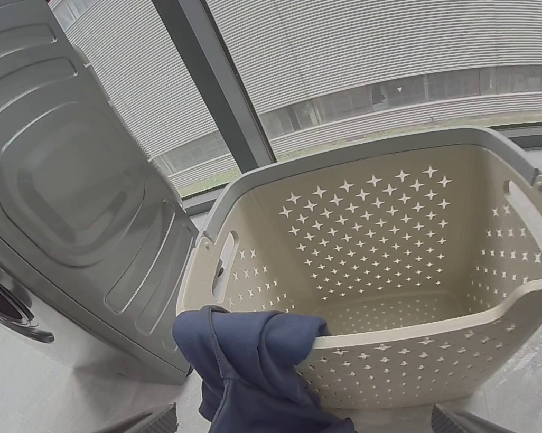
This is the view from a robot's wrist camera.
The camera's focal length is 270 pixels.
[request] Tell me how far into the scene the spot at pixel x=345, y=273 sits, measured from the camera.
[reply] 502mm
[request] Which is the more faraway one, the spot at pixel x=398, y=156 or the spot at pixel x=277, y=282?
[reply] The spot at pixel x=277, y=282
[request] For the log: distance between the spot at pixel x=277, y=282 and the spot at pixel x=398, y=156?
[reply] 278mm
[request] How far does the spot at pixel x=368, y=273 lie from the point of view of this shot?
[reply] 491mm
[request] What distance separates the spot at pixel x=147, y=244 from the camera?
[reply] 559mm
